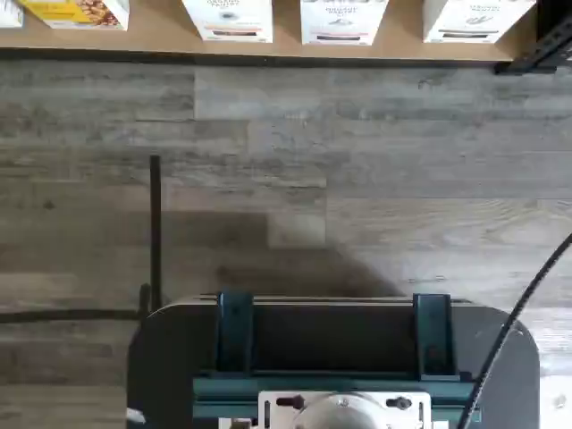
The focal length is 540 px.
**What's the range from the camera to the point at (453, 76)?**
0.989 m

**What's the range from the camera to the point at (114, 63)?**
1.002 m

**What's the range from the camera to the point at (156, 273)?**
1.004 m

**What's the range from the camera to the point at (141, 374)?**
0.666 m

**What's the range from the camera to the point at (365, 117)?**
0.992 m

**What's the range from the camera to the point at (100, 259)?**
1.007 m

